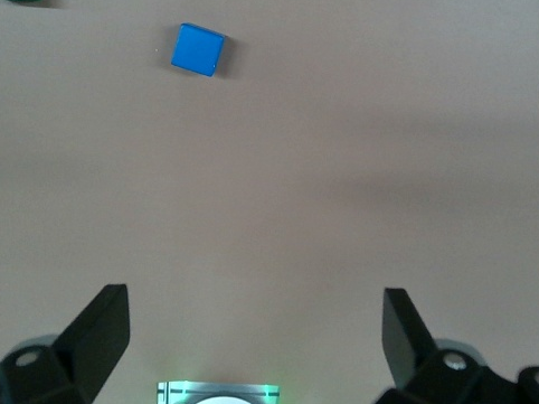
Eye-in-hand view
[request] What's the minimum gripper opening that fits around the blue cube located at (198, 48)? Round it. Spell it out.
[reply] two inches
